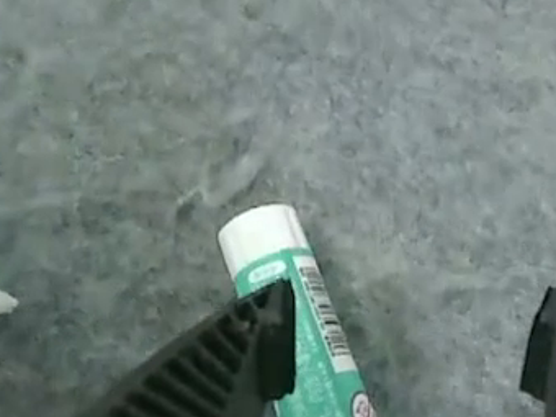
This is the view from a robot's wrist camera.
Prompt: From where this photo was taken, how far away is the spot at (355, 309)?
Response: 18 centimetres

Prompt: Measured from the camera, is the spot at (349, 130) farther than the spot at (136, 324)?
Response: yes

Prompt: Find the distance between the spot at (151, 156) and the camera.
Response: 20 centimetres

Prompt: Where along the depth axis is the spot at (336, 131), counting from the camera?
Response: 20 centimetres

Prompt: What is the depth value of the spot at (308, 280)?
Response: 16 centimetres

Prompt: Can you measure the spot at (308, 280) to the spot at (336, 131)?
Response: 6 centimetres

